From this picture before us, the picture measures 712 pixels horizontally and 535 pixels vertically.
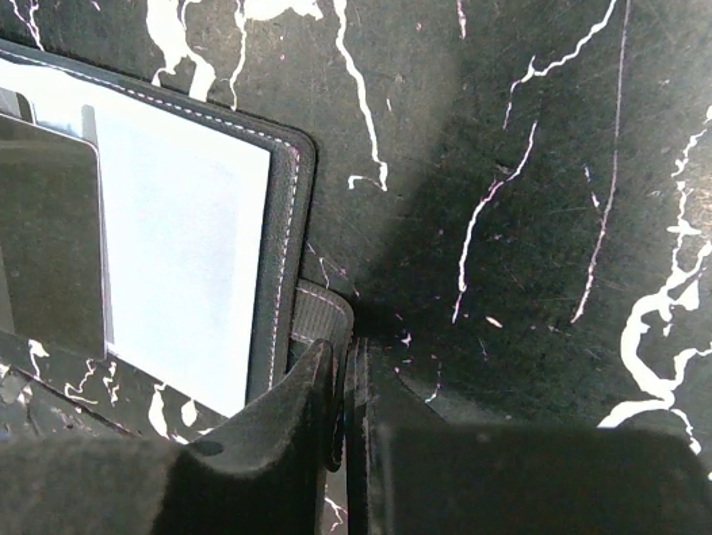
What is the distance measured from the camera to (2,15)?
0.152 m

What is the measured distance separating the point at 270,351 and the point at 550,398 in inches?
3.27

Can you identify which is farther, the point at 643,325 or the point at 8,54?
the point at 8,54

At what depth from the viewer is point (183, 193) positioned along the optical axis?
5.91 inches

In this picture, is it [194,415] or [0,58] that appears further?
[194,415]

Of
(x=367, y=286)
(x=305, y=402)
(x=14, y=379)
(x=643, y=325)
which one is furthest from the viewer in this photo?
(x=14, y=379)

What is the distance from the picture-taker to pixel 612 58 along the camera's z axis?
0.098m

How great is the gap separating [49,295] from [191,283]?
0.222ft

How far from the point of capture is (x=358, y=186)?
13.1 cm

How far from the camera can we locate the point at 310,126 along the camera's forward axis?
0.129 meters

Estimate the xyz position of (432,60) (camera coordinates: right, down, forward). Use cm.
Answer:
(1.6, -4.3, 11.1)

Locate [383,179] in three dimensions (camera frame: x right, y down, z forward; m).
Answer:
(0.007, -0.021, 0.128)

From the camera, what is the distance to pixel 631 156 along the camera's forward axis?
0.340 ft

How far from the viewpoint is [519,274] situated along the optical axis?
4.92 inches

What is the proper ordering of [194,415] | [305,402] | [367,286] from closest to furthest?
[305,402] → [367,286] → [194,415]

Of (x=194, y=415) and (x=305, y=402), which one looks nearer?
(x=305, y=402)

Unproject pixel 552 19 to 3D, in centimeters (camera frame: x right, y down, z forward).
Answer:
(3.7, -4.6, 9.9)

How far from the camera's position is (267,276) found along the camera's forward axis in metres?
0.152

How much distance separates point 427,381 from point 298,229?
56 mm

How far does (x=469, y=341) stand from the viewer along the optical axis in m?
0.140

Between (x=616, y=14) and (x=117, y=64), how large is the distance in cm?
12.0

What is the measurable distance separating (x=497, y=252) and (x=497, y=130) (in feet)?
0.093

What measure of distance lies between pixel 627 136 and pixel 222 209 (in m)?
0.100
